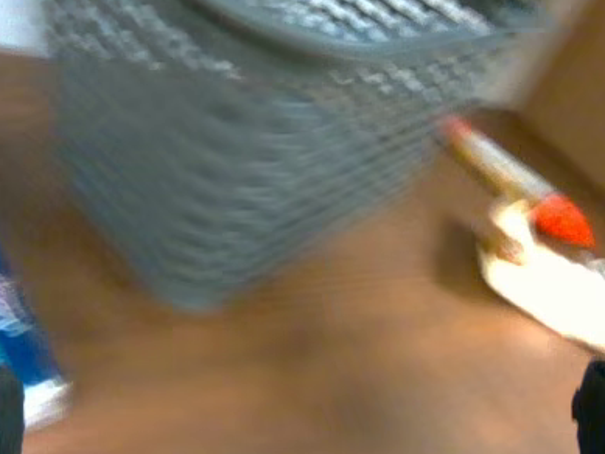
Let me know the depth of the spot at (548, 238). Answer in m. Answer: 0.74m
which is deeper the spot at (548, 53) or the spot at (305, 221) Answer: the spot at (548, 53)
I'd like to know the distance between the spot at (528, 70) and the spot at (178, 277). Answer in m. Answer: 0.90m
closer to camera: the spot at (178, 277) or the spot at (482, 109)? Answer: the spot at (178, 277)
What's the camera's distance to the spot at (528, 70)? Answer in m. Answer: 1.01m
